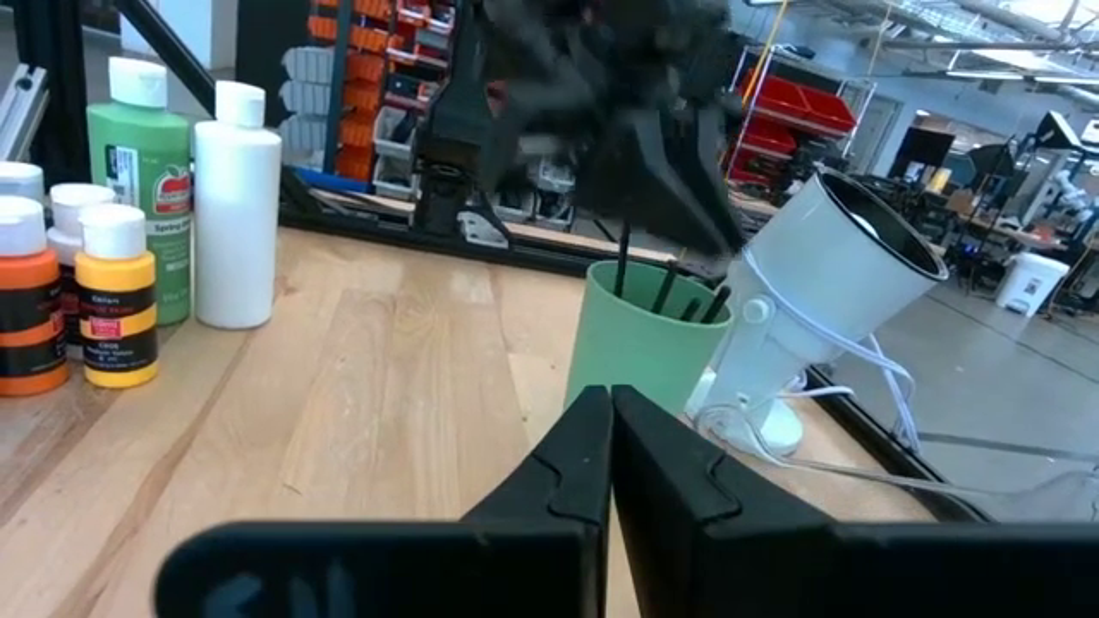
Query: If this photo were rotated 180 degrees, would the green bottle at 139,134 end up left of centre?
Result: no
Query: A person stands in front of the camera, facing it. Which of their hands, left or right, is farther from the green bottle at 139,134?
Result: left
